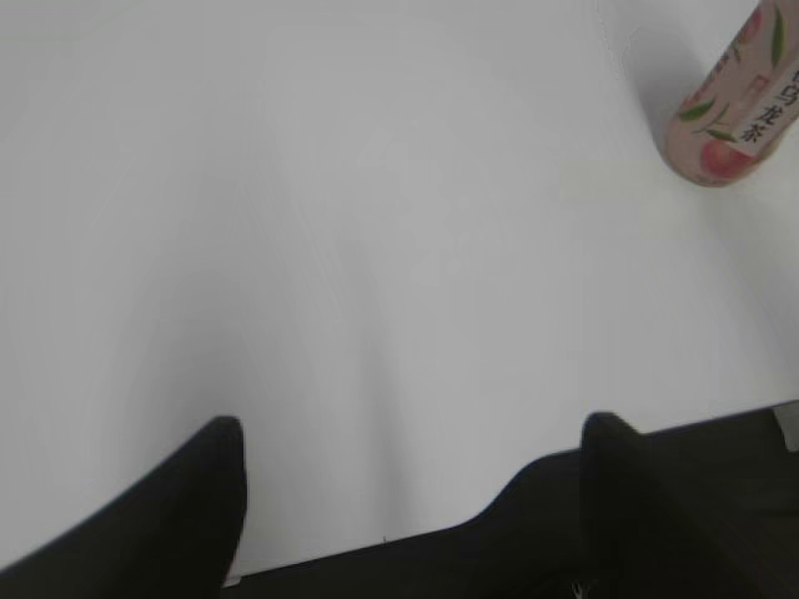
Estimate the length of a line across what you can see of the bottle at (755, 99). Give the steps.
True size ≈ 5.2 cm
Edges: (714, 69), (789, 125)
Apparent size = √((789 − 714)² + (125 − 69)²) = 94 px
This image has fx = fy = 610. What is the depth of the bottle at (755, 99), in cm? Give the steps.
Depth = focal length × true size / apparent size = 610 × 5.2 / 94 = 33.7 cm
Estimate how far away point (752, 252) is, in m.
0.392
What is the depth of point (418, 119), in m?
0.426
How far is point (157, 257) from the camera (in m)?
0.369
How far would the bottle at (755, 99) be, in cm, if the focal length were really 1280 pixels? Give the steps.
Depth = focal length × true size / apparent size = 1280 × 5.2 / 94 = 70.8 cm
